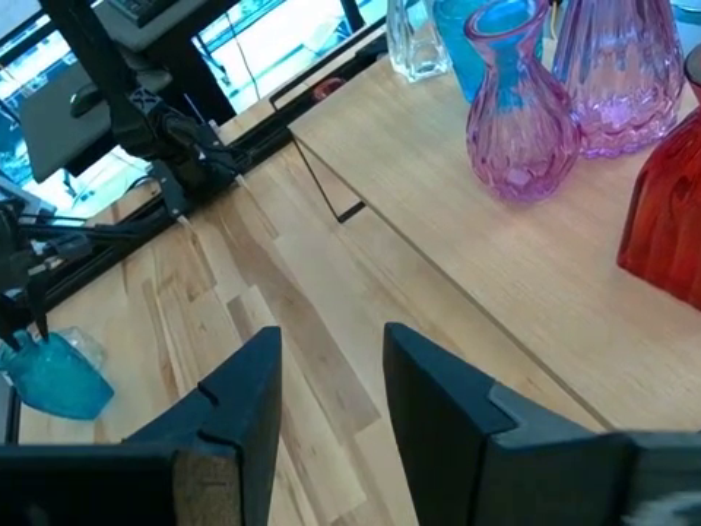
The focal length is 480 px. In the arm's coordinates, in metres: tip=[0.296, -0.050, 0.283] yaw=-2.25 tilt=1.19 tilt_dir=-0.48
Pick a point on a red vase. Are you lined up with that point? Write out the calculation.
Red vase: at (682, 247)
Spot straight below the gripper: (469, 525)
Error right in the image ≈ 0.118 m
Error up in the image ≈ 0.081 m
Image right, in the arm's axes = (cos(yaw), sin(yaw)) = (cos(-2.25), sin(-2.25)) = (-0.628, -0.778)
Image up, in the arm's axes = (-sin(yaw), cos(yaw)) = (0.778, -0.628)
Move = error right × image right + error up × image up = 0.118 × (-0.628, -0.778) + 0.081 × (0.778, -0.628) = (-0.011, -0.143) m
Goal = tip + move = (0.296, -0.050) + (-0.011, -0.143) = (0.285, -0.193) m
Distance to move = √((-0.011)² + (-0.143)²) = 0.143 m
Lined up (within 0.02 m)? 0.143 ≥ 0.02, so no
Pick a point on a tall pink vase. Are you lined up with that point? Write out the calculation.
Tall pink vase: at (618, 70)
Spot straight below the gripper: (469, 525)
Error right in the image ≈ 0.141 m
Error up in the image ≈ 0.186 m
Image right, in the arm's axes = (cos(yaw), sin(yaw)) = (cos(-2.25), sin(-2.25)) = (-0.628, -0.778)
Image up, in the arm's axes = (-sin(yaw), cos(yaw)) = (0.778, -0.628)
Move = error right × image right + error up × image up = 0.141 × (-0.628, -0.778) + 0.186 × (0.778, -0.628) = (0.056, -0.227) m
Goal = tip + move = (0.296, -0.050) + (0.056, -0.227) = (0.352, -0.277) m
Distance to move = √(0.056² + (-0.227)²) = 0.234 m
Lined up (within 0.02 m)? 0.234 ≥ 0.02, so no
